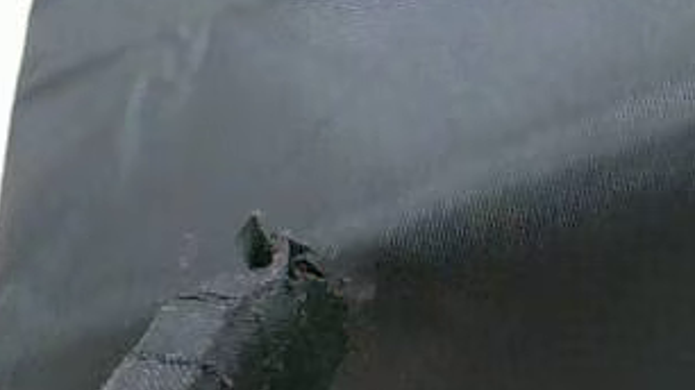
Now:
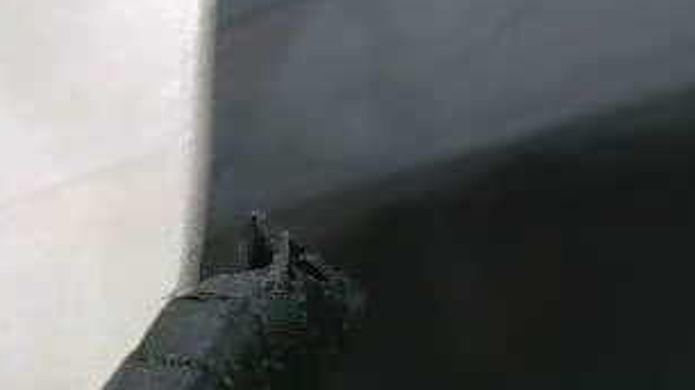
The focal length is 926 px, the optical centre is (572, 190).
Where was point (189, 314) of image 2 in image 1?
on the gripper
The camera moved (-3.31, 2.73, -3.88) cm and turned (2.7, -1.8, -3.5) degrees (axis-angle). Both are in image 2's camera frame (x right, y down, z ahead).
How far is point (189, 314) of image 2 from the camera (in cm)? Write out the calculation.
Same point in image 1: it moves with the camera, so can't triangulate
Depth by eye ~ 8.0 cm
